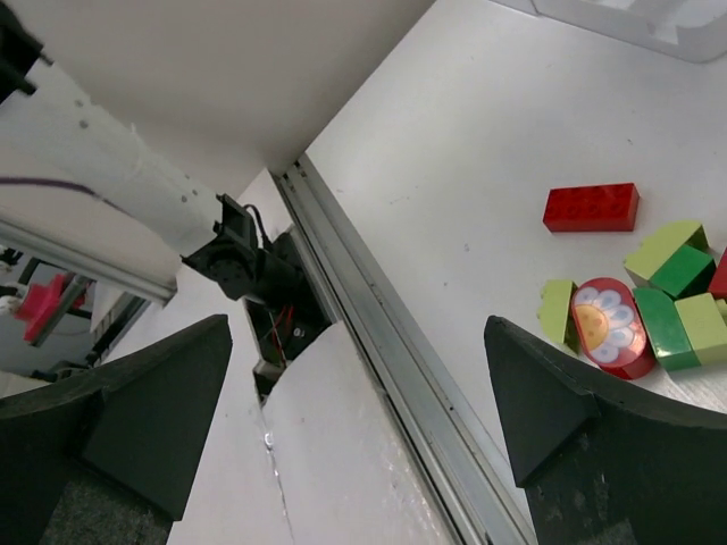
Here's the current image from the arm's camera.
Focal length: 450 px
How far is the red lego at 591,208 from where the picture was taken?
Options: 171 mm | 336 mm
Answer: 336 mm
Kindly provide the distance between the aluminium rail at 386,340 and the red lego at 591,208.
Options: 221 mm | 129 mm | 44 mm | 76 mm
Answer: 221 mm
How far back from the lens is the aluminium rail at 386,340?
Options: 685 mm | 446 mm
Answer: 446 mm
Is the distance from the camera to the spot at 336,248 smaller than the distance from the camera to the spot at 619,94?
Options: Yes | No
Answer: No
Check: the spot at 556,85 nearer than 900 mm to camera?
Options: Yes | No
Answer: Yes
